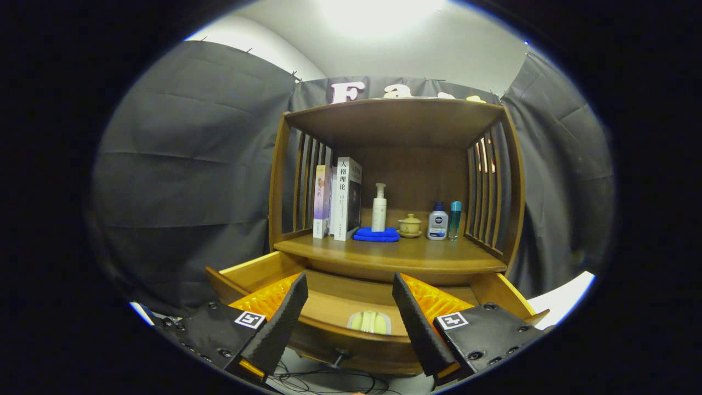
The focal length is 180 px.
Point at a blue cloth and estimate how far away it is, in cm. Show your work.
Pixel: (386, 236)
Opposite edges: (354, 234), (399, 235)
Size in the image = √((399 − 354)² + (235 − 234)²) = 45 px
Real size ≈ 13.1 cm
Depth = focal length × real size / size in the image = 180 × 13.1 / 45 = 52.4 cm
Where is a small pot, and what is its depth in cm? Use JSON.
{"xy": [410, 224], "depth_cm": 54.5}
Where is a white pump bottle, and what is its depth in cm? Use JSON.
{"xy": [379, 202], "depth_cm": 57.1}
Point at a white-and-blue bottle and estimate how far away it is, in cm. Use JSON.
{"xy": [437, 225], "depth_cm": 51.8}
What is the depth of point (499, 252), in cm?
29.6
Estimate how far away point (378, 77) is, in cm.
122.8
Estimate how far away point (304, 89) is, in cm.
117.2
